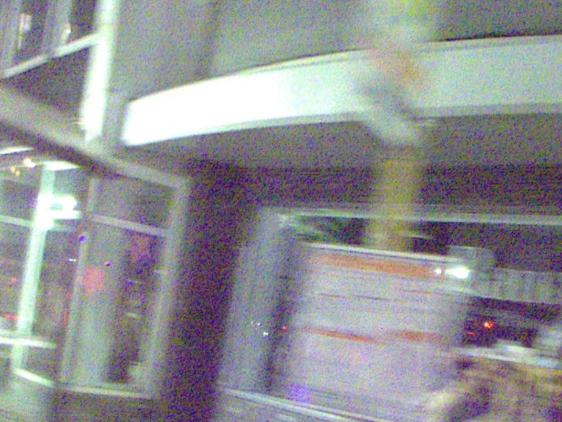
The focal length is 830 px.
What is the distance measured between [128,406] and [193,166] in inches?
111

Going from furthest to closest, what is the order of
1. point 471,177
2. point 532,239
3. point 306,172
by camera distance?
point 532,239 → point 306,172 → point 471,177

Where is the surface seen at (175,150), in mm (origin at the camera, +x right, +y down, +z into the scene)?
(-1238, -668, 9711)

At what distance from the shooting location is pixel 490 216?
27.1 feet

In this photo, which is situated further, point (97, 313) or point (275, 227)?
point (275, 227)

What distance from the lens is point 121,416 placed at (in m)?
9.34

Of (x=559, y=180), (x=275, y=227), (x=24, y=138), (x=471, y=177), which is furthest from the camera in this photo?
(x=275, y=227)

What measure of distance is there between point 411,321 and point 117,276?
5743 mm

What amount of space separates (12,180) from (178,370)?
13.5 ft

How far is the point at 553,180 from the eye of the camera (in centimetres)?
759

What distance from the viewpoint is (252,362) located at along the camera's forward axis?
978 cm

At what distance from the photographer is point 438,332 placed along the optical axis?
14.4 ft

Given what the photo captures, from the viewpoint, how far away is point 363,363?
453 centimetres

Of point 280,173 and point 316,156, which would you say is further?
point 280,173

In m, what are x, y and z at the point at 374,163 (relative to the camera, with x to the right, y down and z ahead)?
(0.91, -0.43, 8.66)

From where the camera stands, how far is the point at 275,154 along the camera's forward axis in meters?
8.81

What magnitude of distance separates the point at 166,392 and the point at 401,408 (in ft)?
18.1

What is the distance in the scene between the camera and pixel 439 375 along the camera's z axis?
14.3 feet

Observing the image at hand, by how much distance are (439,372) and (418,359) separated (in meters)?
0.13

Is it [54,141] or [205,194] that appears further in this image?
[205,194]

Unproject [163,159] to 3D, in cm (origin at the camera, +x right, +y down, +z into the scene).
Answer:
(-138, -57, 975)

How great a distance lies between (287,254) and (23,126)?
5981 mm

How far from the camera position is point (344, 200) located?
8989 millimetres
